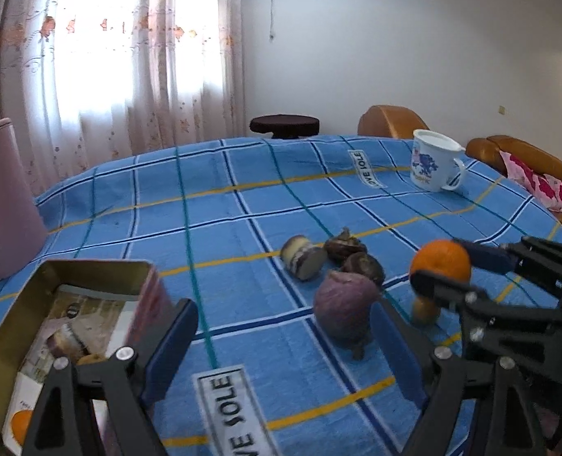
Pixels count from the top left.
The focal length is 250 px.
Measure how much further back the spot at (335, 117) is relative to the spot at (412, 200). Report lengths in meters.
1.93 meters.

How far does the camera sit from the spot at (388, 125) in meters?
1.24 meters.

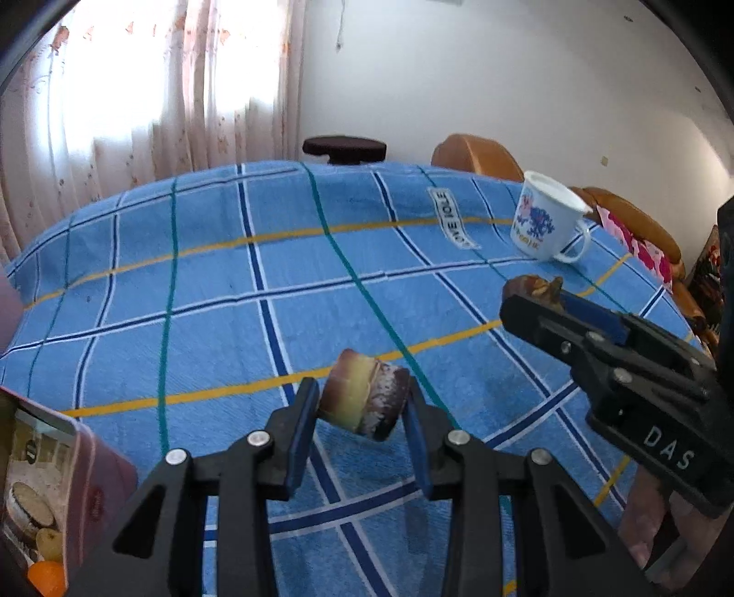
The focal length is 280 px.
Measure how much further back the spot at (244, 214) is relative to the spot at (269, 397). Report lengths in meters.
0.11 meters.

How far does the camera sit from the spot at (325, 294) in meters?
0.21 meters.

